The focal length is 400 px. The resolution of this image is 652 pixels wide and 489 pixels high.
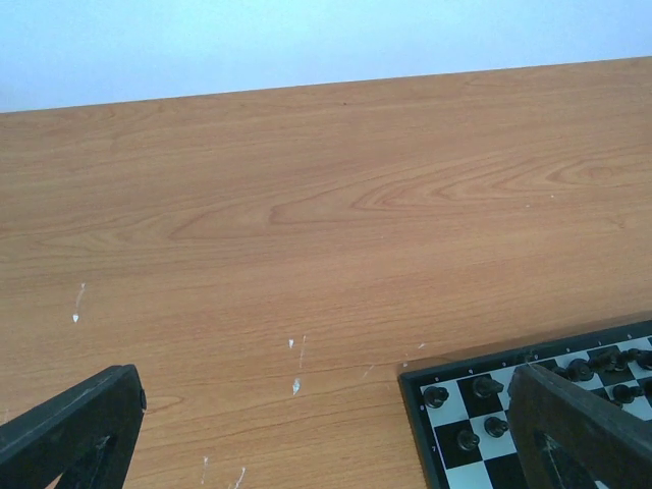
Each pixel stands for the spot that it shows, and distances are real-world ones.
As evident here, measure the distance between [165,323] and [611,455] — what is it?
37.2 centimetres

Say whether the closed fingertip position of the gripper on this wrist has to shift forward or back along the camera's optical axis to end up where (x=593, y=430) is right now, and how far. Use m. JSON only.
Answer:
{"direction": "back", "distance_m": 0.030}

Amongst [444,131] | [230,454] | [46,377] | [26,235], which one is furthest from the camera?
[444,131]

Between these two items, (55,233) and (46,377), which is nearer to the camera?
(46,377)

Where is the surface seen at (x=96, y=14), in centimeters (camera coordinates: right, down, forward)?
(-23.5, -24.1, 41.0)

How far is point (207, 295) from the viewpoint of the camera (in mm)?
390

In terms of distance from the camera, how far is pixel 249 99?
0.517m

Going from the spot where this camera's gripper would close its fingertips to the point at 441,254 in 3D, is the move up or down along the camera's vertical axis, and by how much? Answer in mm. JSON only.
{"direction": "up", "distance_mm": 26}

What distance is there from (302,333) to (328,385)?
53mm

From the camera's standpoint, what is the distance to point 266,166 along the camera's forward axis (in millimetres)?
467

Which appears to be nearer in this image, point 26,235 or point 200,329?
point 200,329

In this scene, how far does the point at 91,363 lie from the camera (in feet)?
1.171

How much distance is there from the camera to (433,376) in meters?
0.345

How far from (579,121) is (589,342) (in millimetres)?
308

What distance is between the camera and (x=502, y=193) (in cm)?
45.9

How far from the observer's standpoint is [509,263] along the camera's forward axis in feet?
1.366

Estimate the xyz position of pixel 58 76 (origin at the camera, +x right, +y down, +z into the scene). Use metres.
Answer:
(-0.311, -0.200, 0.465)

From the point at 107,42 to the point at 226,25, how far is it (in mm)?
133

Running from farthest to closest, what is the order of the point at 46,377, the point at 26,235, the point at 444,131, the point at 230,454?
the point at 444,131
the point at 26,235
the point at 46,377
the point at 230,454

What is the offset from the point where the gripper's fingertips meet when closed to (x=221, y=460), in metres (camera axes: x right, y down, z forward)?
(-0.083, 0.142, 0.229)

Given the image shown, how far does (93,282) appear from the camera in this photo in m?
0.393

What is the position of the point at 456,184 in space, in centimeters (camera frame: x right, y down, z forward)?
(15.6, -7.1, 46.2)

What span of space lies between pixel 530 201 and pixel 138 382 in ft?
1.526

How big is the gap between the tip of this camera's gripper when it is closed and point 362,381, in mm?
278

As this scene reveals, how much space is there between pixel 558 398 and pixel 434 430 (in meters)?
0.283

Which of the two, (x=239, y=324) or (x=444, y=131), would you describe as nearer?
(x=239, y=324)

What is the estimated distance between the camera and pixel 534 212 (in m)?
0.447
